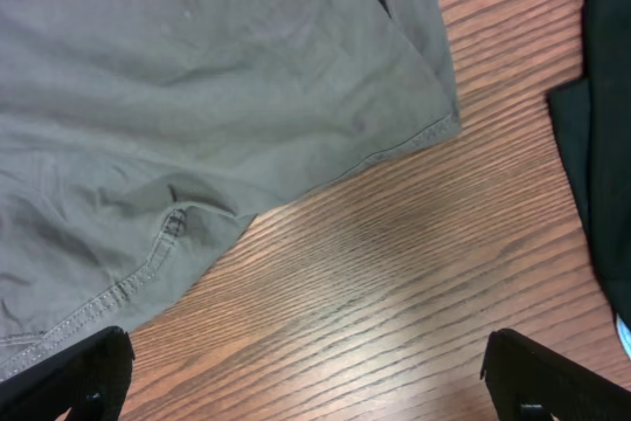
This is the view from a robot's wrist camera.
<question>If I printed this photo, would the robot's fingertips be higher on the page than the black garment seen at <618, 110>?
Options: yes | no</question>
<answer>no</answer>
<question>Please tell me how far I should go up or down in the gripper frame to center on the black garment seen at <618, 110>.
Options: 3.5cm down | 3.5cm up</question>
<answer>3.5cm up</answer>
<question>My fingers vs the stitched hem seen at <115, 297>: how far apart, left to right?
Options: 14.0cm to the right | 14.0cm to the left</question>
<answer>14.0cm to the left</answer>
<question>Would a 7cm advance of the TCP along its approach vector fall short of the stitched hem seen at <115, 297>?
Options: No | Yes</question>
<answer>Yes</answer>
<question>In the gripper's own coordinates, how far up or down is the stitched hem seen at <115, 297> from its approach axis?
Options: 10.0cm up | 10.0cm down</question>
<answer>10.0cm down</answer>
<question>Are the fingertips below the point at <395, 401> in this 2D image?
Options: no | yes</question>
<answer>no</answer>
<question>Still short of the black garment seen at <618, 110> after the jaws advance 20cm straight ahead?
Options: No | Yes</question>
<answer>No</answer>
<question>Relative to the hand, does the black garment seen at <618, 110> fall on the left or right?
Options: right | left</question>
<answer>right</answer>
